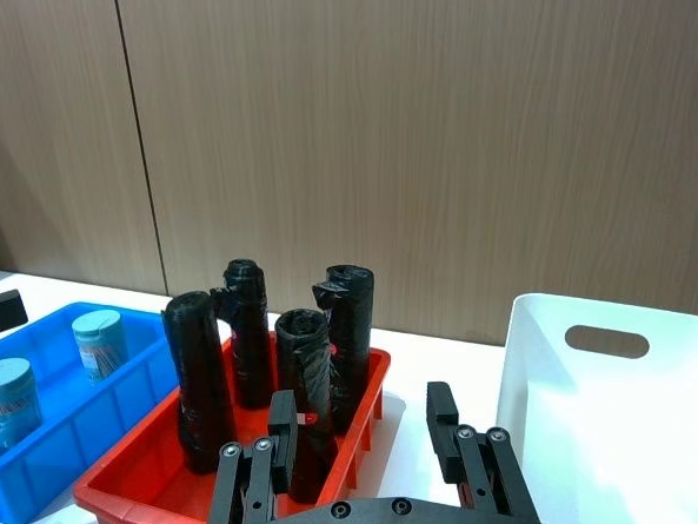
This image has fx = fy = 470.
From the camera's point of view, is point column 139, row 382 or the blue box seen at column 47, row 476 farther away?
Point column 139, row 382
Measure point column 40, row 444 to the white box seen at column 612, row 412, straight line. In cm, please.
53.9 cm
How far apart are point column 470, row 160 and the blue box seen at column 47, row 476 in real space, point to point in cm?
52.0 cm
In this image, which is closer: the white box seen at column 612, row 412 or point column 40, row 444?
Point column 40, row 444
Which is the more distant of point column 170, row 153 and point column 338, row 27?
Point column 170, row 153
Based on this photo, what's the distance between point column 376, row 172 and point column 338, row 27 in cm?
17.5 cm
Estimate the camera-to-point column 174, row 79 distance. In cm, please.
62.7 cm
